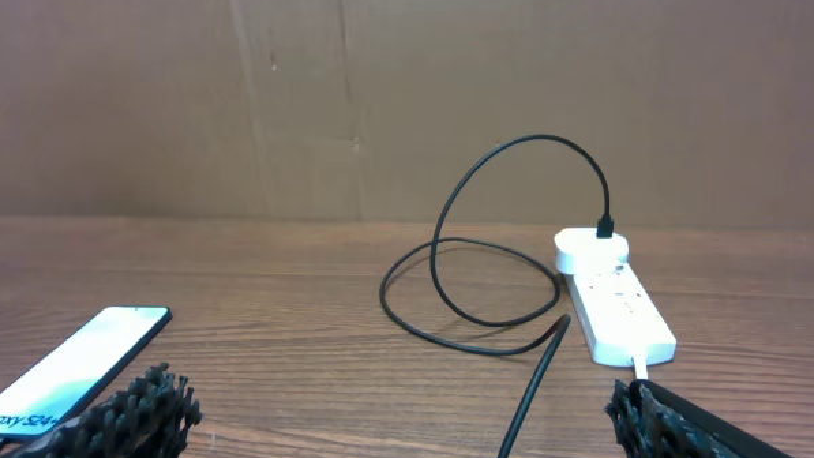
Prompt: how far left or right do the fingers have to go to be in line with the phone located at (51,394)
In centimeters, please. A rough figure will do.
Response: Left 29 centimetres.

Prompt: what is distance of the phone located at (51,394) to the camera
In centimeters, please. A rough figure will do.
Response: 35 centimetres.

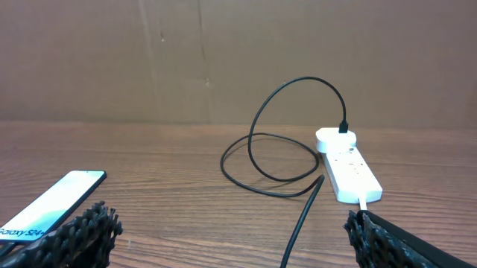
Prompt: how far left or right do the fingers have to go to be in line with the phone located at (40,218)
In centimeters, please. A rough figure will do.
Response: Left 29 centimetres.

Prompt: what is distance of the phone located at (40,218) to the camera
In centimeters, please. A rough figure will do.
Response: 35 centimetres.

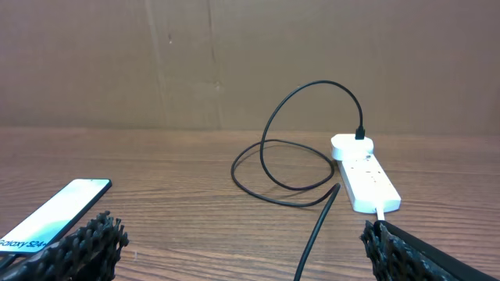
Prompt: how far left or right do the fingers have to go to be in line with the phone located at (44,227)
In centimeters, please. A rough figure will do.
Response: Left 29 centimetres.

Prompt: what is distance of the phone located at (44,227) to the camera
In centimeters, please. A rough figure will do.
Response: 35 centimetres.

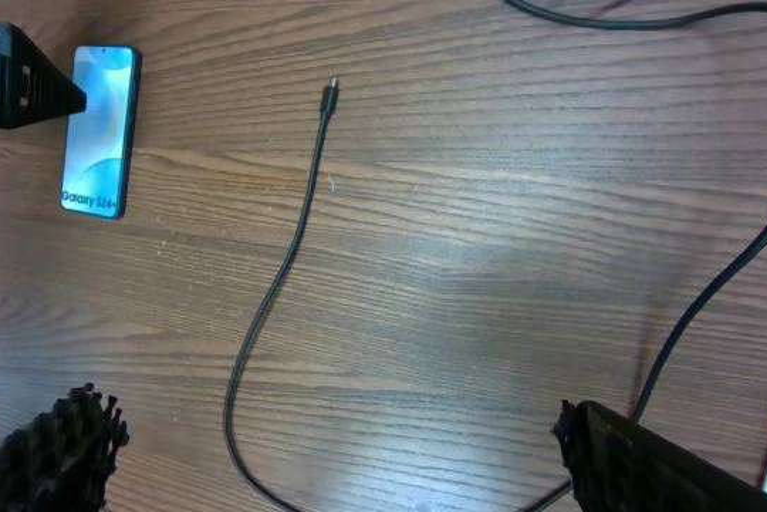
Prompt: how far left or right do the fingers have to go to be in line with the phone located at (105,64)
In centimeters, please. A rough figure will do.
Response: Left 22 centimetres.

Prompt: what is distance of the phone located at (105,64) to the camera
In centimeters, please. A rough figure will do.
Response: 42 centimetres.

